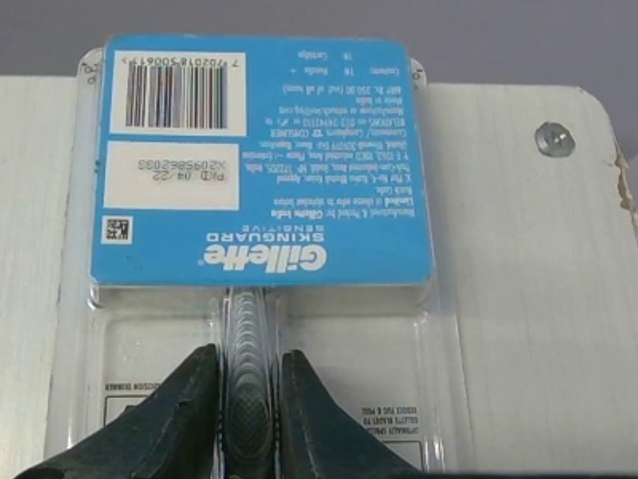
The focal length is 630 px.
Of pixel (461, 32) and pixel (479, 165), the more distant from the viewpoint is pixel (461, 32).
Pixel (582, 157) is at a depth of 19.5 centimeters.
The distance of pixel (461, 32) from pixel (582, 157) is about 18.5 centimeters.
